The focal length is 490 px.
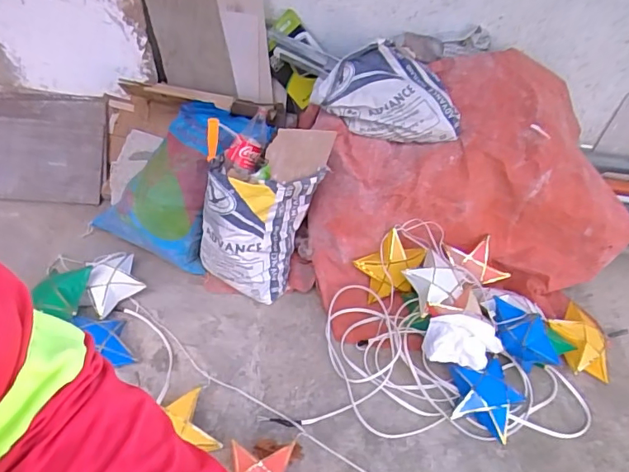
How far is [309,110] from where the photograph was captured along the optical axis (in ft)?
6.78

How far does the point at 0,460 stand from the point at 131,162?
1.83 meters

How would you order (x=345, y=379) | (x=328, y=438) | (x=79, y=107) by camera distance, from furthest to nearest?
1. (x=79, y=107)
2. (x=345, y=379)
3. (x=328, y=438)

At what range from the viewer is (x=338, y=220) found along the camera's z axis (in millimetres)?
1755

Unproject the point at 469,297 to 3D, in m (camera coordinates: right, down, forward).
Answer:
(0.505, 0.201, 1.609)

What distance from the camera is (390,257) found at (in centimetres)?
172.2

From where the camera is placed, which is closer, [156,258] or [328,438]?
[328,438]

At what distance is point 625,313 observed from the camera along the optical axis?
192.6 centimetres

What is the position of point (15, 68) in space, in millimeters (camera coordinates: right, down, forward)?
(-1160, -651, 1913)

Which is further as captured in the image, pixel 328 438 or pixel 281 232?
pixel 281 232

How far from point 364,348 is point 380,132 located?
758mm

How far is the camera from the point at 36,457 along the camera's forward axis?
0.920 ft

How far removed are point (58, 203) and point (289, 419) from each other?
125.2 cm

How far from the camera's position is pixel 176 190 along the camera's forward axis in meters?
1.59

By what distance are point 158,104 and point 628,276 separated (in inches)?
79.89

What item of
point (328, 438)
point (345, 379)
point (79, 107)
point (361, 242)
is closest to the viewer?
point (328, 438)

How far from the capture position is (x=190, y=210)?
1652mm

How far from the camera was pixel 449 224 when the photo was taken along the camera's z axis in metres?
1.77

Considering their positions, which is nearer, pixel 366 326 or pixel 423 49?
pixel 366 326

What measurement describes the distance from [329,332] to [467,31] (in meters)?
1.30

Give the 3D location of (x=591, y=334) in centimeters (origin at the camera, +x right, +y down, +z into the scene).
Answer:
(92.4, 32.9, 164.6)

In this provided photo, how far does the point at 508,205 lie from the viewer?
1.75 metres

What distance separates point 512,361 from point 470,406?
0.898 ft
